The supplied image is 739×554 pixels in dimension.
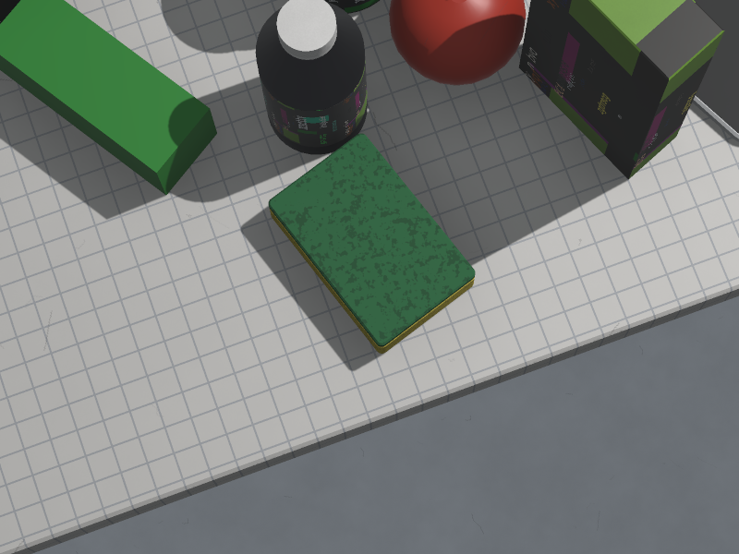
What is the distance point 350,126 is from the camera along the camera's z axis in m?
1.097

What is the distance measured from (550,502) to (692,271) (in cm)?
92.8

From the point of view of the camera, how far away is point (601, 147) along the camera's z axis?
1112 millimetres

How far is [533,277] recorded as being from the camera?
110.4 centimetres

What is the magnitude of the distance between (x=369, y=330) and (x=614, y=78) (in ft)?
0.624

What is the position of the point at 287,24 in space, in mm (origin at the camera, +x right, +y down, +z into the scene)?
(-41, -127, 998)

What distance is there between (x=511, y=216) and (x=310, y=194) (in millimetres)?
115

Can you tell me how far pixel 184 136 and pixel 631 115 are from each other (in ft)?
0.794

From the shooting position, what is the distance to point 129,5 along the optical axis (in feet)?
3.756

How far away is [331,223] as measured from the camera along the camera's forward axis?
1.086 metres

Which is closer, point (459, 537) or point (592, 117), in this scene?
point (592, 117)

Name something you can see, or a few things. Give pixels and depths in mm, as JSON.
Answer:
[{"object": "block", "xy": [104, 90], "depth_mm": 1085}, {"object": "box", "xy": [621, 68], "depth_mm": 991}]

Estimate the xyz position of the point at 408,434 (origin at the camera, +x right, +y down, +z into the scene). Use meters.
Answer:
(0.040, 0.161, 2.020)

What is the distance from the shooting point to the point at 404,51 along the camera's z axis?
3.584ft

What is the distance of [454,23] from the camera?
3.503ft

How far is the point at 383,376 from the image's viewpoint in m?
1.093
